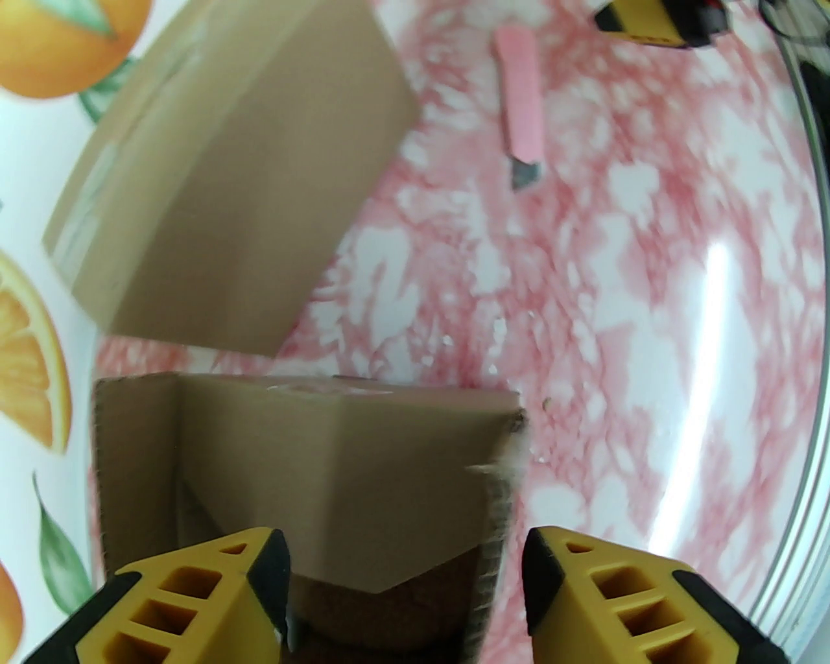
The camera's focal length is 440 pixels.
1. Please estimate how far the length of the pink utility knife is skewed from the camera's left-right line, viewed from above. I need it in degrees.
87°
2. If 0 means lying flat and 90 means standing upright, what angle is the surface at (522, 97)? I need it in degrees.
0°
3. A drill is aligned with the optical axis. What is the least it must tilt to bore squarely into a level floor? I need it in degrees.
15°
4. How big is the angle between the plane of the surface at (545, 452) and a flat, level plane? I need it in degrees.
0°
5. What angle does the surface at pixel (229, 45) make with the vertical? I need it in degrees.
86°
